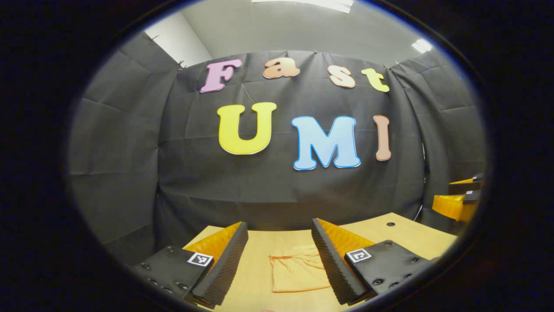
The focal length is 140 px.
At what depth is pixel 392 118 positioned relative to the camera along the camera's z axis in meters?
0.748

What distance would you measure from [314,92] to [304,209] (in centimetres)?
77.8

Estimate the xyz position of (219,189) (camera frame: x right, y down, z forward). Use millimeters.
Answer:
(-321, 209, 716)

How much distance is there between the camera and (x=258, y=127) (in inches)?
29.76

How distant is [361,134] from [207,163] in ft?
3.088

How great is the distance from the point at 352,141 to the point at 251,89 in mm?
725

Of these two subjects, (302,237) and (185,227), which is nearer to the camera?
(302,237)

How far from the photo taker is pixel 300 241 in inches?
21.25

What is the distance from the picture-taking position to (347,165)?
0.708 m

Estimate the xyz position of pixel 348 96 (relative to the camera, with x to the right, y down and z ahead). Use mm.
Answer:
(478, -461, 782)

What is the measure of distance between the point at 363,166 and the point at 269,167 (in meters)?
0.554

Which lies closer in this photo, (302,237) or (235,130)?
(302,237)

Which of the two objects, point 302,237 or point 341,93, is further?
point 341,93

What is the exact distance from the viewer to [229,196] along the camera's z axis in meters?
0.707

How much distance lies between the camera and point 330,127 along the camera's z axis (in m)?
0.744

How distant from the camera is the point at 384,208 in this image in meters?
0.696

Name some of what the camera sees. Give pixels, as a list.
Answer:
- pale wooden desk (404,237)
- folded orange shirt (298,273)

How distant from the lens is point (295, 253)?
1.432 feet
